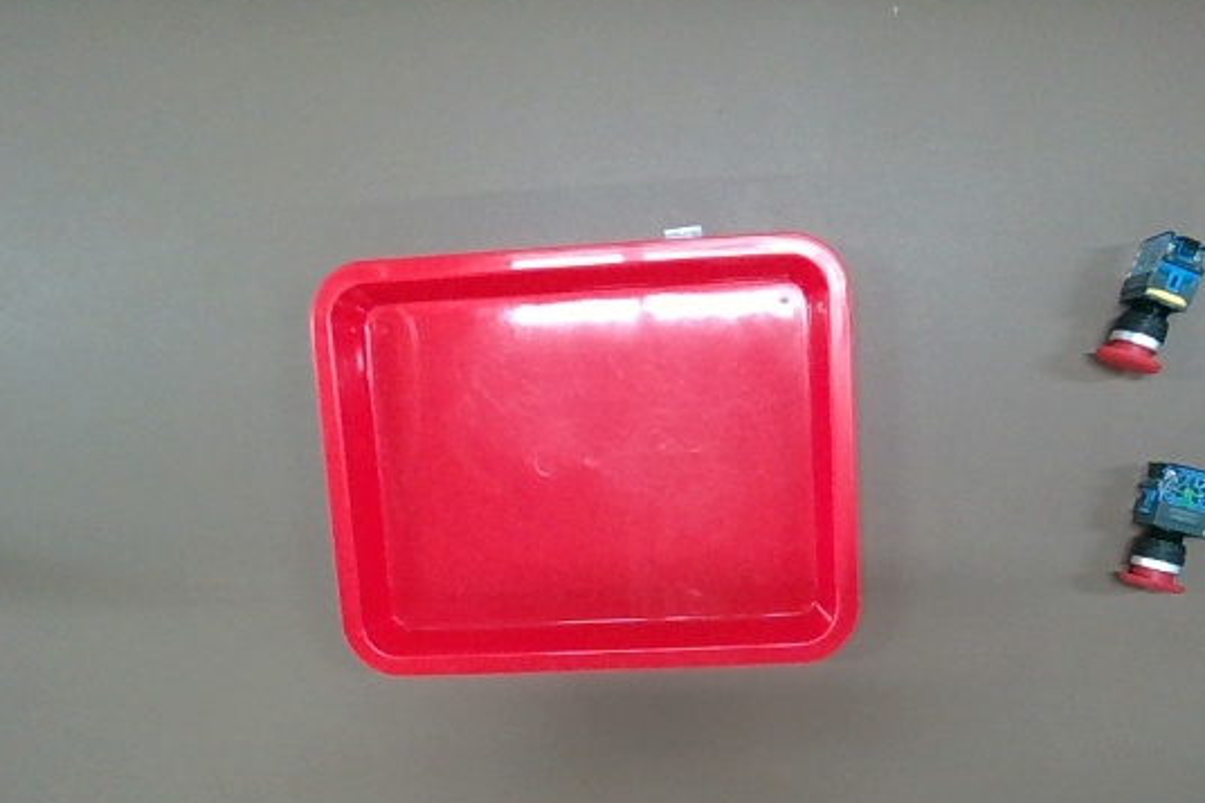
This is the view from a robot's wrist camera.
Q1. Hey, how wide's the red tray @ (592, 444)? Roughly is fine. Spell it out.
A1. thirteen inches

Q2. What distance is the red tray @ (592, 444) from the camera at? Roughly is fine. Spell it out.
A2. twenty-two inches

